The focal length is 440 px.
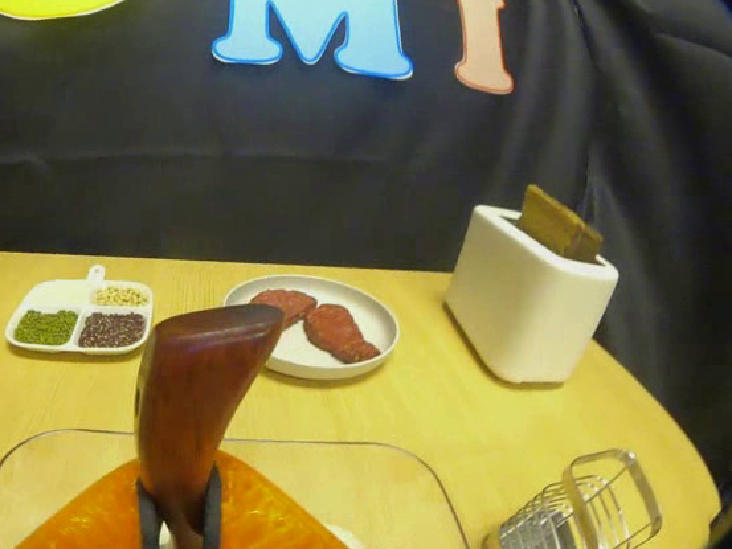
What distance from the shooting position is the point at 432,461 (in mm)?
347

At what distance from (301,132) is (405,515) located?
680mm

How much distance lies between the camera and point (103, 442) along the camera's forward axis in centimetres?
26.2

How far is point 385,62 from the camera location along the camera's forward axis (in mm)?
751

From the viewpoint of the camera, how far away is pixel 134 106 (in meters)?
0.563

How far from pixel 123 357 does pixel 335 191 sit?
21.79 inches

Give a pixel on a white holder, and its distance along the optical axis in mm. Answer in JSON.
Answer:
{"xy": [527, 303], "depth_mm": 459}

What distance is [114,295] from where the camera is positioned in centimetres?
45.3

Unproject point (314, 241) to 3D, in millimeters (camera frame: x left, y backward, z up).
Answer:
(101, -833, 73)

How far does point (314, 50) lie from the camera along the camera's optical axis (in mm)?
676

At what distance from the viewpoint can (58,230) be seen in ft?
1.896

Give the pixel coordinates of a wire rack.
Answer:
(573, 529)

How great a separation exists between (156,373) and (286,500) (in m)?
0.062

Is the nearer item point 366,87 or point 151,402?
point 151,402

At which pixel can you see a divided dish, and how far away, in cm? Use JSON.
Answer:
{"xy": [77, 316], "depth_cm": 39.1}

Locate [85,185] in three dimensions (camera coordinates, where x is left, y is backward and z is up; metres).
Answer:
(0.449, -0.574, 0.175)

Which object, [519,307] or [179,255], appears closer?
[519,307]

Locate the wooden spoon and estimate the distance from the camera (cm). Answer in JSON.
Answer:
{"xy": [189, 401], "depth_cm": 8.2}

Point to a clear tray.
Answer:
[381,494]

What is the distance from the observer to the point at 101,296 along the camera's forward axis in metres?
0.442

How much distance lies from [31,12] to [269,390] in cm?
72.5

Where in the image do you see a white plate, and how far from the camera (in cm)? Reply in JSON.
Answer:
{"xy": [291, 353], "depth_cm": 44.9}

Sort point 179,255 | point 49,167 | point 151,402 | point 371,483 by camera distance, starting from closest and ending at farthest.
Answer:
point 151,402
point 371,483
point 49,167
point 179,255
